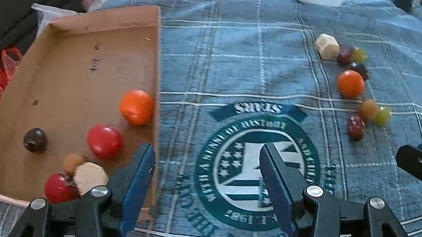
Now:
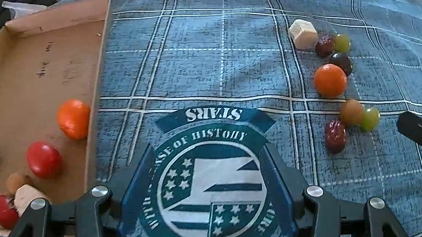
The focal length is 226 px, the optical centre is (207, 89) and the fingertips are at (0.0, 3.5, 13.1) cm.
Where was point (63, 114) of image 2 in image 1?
[127, 102]
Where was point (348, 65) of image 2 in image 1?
[364, 73]
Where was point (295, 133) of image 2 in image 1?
[324, 125]
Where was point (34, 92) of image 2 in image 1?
[86, 84]
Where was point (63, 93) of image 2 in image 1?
[118, 86]
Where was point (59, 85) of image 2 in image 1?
[113, 80]
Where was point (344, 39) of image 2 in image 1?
[361, 52]
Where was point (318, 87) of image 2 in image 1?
[341, 90]
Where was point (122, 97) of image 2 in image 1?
[177, 92]
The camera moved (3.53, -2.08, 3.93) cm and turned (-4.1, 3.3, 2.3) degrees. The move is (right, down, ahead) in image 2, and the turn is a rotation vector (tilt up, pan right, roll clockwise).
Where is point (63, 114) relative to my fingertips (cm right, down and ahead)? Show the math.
In image 1: (127, 102)
Lens distortion: too large to triangulate
Estimated depth ≈ 16.2 cm
Right of the camera ≈ -12.2 cm
Down from the camera ≈ 2.1 cm
From the fingertips = (right, down, depth) − fingertips = (-12.2, 2.1, 16.2) − (0.0, 3.5, 13.1) = (-12.2, -1.4, 3.1) cm
Would the fingertips close on that exact spot? no
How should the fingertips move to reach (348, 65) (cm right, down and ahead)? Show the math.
In image 1: (364, 73)
Lens distortion: too large to triangulate
Estimated depth ≈ 20.9 cm
Right of the camera ≈ 15.2 cm
Down from the camera ≈ -2.6 cm
From the fingertips = (right, down, depth) − fingertips = (15.2, -2.6, 20.9) − (0.0, 3.5, 13.1) = (15.2, -6.1, 7.8) cm
Would the fingertips close on that exact spot? no
